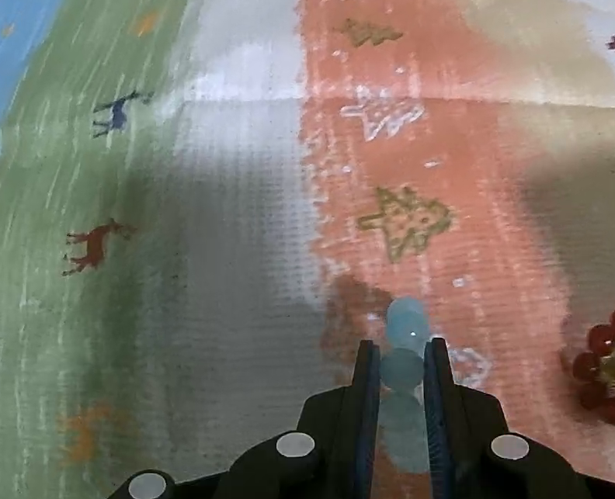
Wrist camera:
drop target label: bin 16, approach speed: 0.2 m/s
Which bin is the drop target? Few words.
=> Bin 16
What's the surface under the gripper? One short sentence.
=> It's a patterned fabric with wide colored stripes.
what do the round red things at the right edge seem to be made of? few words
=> Shiny plastic or glass, maybe
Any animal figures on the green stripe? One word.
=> Yes
Identify whichever of point (358, 132) and point (240, 466) lies farther from the camera. Answer in a sentence.
=> Point (358, 132) lies farther out.
